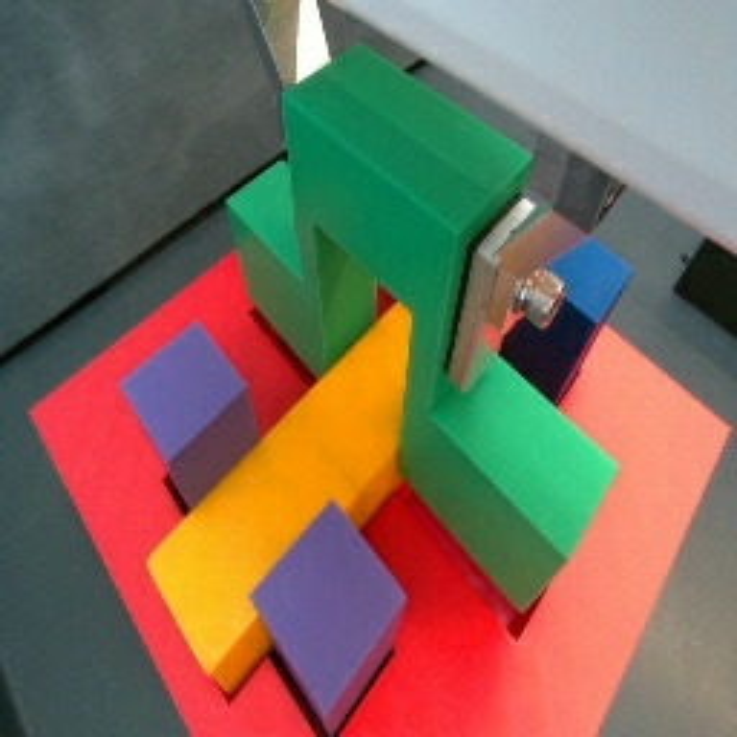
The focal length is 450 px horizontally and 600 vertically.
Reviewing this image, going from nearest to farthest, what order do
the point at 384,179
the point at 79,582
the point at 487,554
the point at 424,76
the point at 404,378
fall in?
the point at 384,179, the point at 487,554, the point at 404,378, the point at 79,582, the point at 424,76

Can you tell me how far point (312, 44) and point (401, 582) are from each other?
5.71 inches

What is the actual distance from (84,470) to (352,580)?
5.30 inches

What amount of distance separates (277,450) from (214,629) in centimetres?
4.9

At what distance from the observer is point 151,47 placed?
306 millimetres

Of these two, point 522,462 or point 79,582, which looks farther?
point 79,582

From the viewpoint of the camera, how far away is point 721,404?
0.914 feet

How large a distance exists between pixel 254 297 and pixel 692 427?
0.213 meters

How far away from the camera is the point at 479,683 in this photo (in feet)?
0.521

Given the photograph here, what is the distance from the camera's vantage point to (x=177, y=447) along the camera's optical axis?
0.135 m

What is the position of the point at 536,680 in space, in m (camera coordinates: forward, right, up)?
(0.160, 0.063, -0.083)

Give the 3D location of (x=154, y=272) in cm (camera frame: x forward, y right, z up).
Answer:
(31.3, -14.4, 5.2)

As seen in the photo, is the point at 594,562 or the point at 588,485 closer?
the point at 588,485

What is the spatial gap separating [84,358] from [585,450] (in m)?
0.281

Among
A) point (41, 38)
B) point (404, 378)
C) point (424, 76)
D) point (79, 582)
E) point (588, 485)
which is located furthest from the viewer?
point (424, 76)

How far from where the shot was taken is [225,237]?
329mm

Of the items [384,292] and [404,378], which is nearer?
[404,378]

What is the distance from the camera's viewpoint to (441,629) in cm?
16.7

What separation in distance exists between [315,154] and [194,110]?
0.796ft

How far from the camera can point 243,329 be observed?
8.84 inches

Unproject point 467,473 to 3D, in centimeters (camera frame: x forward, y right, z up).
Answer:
(14.5, 3.5, -2.5)

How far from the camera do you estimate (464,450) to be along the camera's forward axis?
0.140 metres

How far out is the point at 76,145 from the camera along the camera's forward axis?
0.286 m
